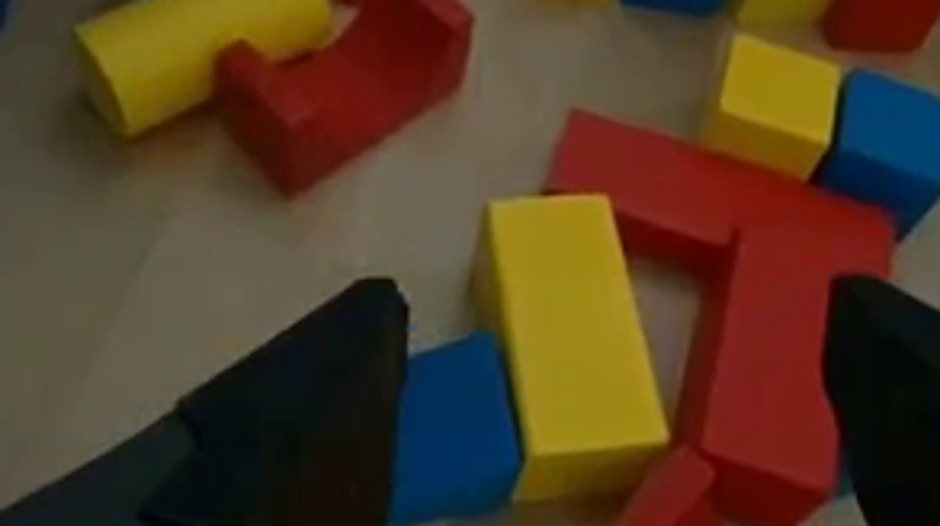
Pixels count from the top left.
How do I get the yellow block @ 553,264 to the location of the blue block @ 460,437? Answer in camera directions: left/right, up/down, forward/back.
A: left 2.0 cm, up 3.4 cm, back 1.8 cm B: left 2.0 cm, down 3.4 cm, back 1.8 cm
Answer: B
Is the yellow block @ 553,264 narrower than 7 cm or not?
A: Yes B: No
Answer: A
